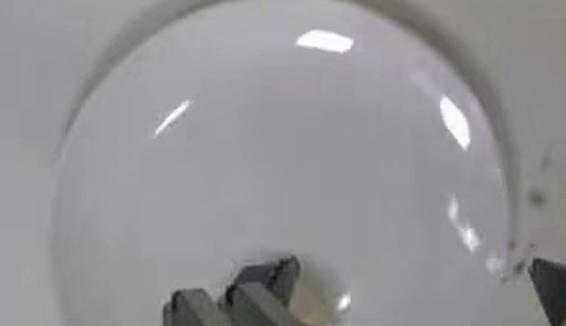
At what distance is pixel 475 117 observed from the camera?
0.43m

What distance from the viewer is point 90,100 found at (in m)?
0.41

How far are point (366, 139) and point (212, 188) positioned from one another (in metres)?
0.11

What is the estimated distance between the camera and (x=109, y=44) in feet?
1.44

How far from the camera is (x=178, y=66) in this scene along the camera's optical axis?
0.42 meters

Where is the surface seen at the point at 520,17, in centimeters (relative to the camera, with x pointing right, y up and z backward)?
(18.4, 11.3, -45.7)

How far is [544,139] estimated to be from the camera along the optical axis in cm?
46.4

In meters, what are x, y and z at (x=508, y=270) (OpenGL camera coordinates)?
(0.174, -0.083, -0.460)

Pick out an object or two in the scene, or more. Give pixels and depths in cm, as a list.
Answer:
- plate (270, 137): 44.3 cm

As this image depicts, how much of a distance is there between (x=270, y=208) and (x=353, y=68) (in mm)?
115

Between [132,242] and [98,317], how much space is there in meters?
0.05

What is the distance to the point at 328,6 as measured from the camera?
1.376 ft

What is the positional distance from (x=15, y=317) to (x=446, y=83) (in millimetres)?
330

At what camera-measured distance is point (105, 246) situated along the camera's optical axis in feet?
1.43

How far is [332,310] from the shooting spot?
457 mm
